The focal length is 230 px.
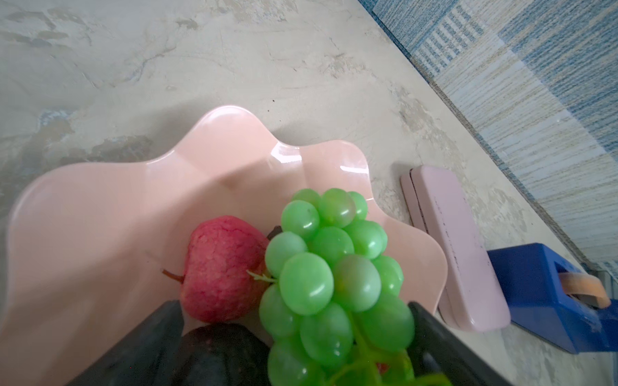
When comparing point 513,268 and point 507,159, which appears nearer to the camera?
point 513,268

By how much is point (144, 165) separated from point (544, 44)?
0.564 meters

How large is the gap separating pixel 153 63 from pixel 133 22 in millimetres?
53

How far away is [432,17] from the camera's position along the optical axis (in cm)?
45.5

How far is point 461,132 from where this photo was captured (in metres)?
0.430

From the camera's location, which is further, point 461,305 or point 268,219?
point 461,305

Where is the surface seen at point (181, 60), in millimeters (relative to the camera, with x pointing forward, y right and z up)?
(224, -132, 129)

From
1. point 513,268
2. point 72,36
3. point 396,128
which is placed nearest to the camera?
point 72,36

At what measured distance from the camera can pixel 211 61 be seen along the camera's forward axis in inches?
9.45

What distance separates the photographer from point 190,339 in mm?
107

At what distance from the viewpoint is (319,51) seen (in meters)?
0.336

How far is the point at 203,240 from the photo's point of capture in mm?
120

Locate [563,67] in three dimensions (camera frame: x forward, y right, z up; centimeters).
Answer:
(37.9, 39.0, 18.1)

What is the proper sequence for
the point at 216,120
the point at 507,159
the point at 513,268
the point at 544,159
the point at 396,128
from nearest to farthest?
the point at 216,120
the point at 513,268
the point at 396,128
the point at 544,159
the point at 507,159

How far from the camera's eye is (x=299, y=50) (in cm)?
31.7

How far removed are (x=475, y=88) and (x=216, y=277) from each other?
1.814 ft

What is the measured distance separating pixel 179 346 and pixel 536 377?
1.217 feet

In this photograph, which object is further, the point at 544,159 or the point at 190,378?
the point at 544,159

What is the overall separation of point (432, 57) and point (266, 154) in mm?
485

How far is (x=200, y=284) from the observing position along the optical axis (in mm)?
114

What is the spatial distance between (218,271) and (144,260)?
0.177 ft

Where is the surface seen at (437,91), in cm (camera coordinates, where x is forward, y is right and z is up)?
(50.6, 27.2, 20.4)

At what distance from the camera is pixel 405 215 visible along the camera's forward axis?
0.284 metres
